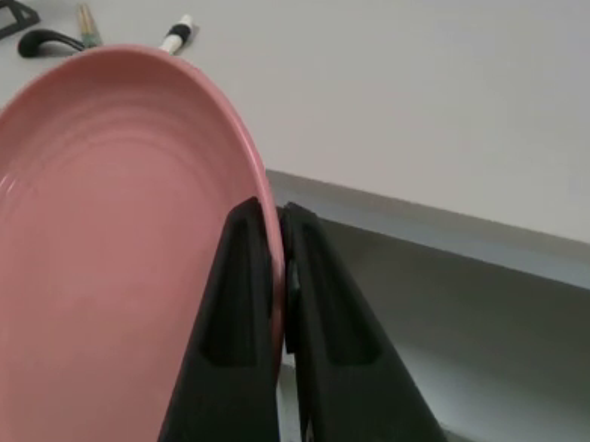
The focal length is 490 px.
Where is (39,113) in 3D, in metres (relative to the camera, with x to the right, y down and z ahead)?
(-0.089, -0.038, 0.163)

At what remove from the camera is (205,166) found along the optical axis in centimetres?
13.8

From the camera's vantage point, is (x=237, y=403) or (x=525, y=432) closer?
(x=237, y=403)

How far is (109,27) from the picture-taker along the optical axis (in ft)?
1.834

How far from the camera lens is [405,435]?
70 millimetres

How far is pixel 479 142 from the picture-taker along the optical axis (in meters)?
0.366

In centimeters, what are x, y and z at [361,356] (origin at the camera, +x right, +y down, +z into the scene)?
(1.1, 2.3, 8.4)

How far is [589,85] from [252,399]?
16.61 inches

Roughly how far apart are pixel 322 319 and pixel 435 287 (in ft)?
2.100

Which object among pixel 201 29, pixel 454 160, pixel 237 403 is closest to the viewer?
pixel 237 403

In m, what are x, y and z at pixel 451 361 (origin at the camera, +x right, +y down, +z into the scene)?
(0.191, 0.174, 0.625)

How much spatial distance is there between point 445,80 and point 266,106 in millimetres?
149

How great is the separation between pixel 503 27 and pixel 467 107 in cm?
13.1

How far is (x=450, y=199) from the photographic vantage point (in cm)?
33.0

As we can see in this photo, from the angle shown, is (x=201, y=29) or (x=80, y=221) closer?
(x=80, y=221)

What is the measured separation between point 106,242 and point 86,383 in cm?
4.6

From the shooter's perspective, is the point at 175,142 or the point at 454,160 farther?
the point at 454,160

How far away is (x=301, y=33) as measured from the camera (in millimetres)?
501

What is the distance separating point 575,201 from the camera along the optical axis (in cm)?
32.1

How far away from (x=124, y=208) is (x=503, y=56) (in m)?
0.391

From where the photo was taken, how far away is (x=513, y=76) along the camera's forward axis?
0.418 metres

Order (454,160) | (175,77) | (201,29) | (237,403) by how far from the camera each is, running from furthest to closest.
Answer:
(201,29) → (454,160) → (175,77) → (237,403)

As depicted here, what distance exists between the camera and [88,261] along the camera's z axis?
15.7cm
